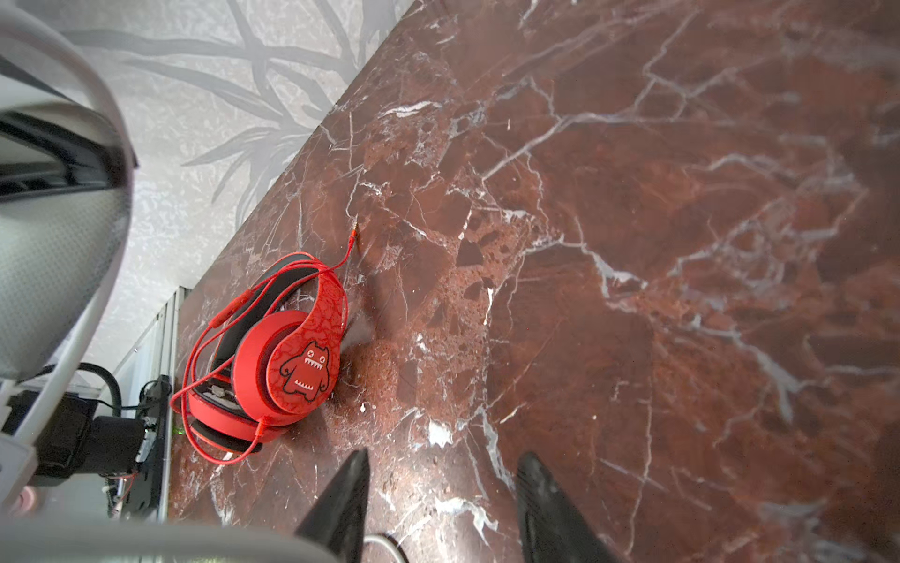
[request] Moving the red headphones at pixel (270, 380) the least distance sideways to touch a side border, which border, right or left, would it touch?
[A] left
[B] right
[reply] A
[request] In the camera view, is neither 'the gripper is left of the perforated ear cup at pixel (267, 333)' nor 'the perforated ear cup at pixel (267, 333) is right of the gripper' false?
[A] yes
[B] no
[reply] B
